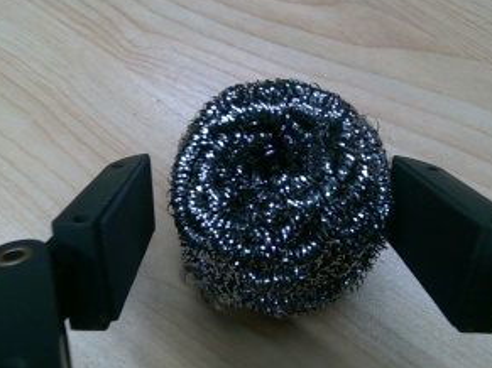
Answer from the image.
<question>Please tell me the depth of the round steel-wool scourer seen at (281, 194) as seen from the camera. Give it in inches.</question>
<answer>The round steel-wool scourer seen at (281, 194) sits about 3.1 inches away.</answer>
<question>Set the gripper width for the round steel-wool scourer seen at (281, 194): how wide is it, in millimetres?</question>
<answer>My estimate is 48 millimetres.</answer>
